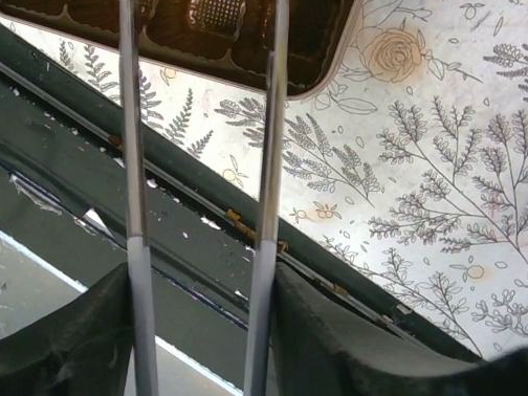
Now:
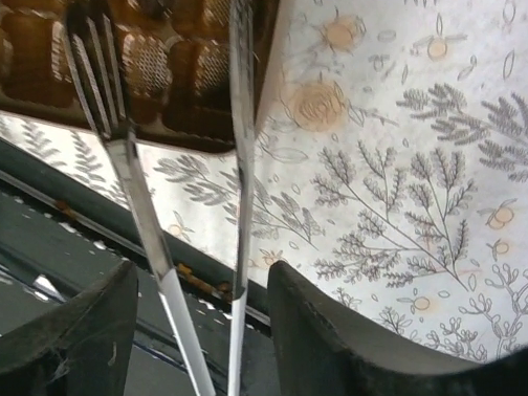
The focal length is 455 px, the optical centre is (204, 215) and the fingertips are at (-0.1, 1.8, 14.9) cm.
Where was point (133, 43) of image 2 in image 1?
out of view
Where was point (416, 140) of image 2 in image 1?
[499, 100]
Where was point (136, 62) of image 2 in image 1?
out of view
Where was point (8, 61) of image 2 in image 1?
out of view
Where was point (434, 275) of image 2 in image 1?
[494, 244]
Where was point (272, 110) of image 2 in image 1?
[346, 57]
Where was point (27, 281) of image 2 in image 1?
[77, 213]
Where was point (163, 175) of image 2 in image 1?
[224, 117]
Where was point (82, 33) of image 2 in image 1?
out of view
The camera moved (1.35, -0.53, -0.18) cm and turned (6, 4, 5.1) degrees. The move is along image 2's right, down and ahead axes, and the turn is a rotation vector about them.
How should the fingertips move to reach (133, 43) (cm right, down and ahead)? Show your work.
Same point in image 1: out of view, so can't triangulate
Depth: about 23.2 cm
Right of the camera = (x - centre x) * depth / focal length = (133 - 204) * 23.2 / 455 = -3.6 cm
Down from the camera = (y - centre y) * depth / focal length = (43 - 215) * 23.2 / 455 = -8.8 cm
From the fingertips = (right, down, depth) - fingertips = (-3.6, -8.8, 23.2) - (-0.1, 1.8, 14.9) = (-3.5, -10.6, 8.3) cm
Between the fingers? no
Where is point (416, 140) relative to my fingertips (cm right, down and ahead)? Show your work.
Same point in image 1: (499, 100)
Lens distortion: too large to triangulate
Depth: about 24.4 cm
Right of the camera: about 11.5 cm
Down from the camera: about -4.1 cm
From the fingertips = (right, down, depth) - fingertips = (11.5, -4.1, 24.4) - (-0.1, 1.8, 14.9) = (11.6, -5.9, 9.5) cm
Between the fingers? no
